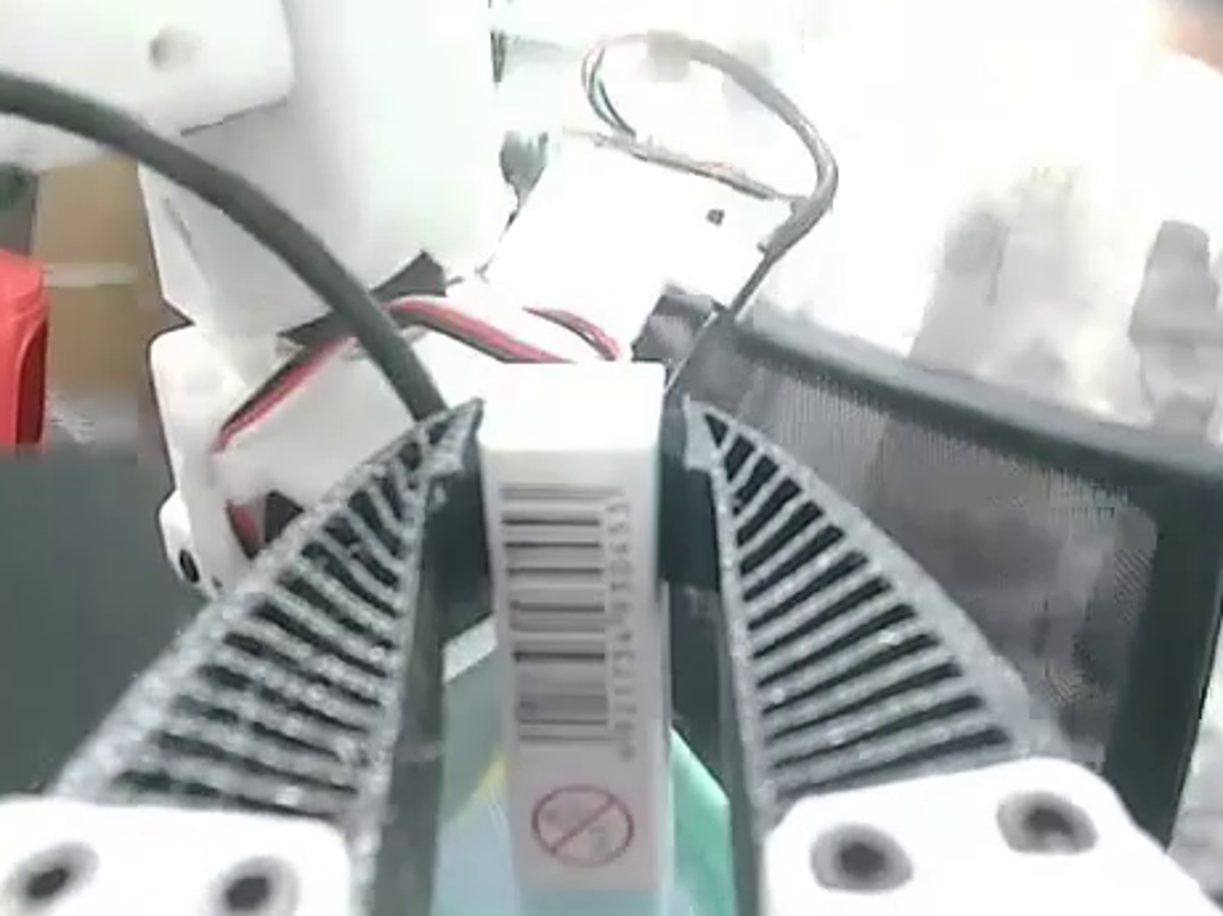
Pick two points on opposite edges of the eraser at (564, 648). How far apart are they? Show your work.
True span ≈ 1.9 cm
Edge pixels: (496, 650), (666, 646)
Span in the image = √((666 − 496)² + (650 − 646)²) = 170 px
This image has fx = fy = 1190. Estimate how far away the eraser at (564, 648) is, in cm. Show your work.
Distance = focal length × true span / span in the image = 1190 × 1.9 / 170 = 13.3 cm
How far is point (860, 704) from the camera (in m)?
0.092
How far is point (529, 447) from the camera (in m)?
0.125
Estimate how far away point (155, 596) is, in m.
0.534
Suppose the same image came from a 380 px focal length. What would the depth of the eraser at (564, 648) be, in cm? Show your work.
Distance = focal length × true span / span in the image = 380 × 1.9 / 170 = 4.2 cm
